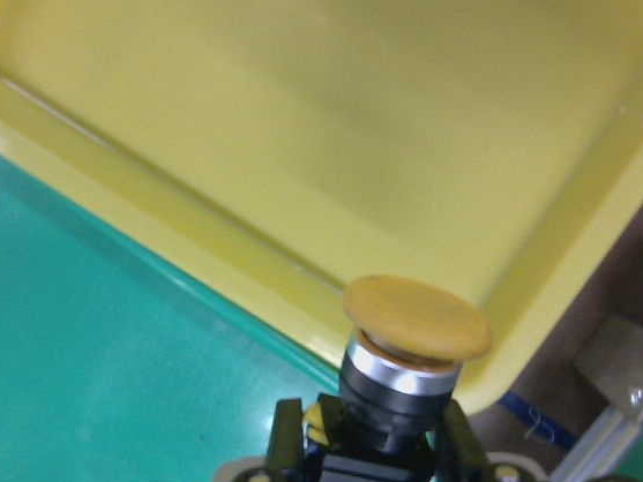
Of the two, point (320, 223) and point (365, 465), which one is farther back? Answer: Point (320, 223)
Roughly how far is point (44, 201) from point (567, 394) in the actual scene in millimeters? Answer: About 291 mm
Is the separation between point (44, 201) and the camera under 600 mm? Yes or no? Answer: Yes
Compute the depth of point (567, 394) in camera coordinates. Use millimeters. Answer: About 274 mm
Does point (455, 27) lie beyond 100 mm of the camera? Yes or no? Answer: Yes
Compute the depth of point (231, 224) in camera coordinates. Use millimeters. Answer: About 276 mm
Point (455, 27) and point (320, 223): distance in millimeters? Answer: About 113 mm
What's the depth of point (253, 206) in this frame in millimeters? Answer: About 274 mm
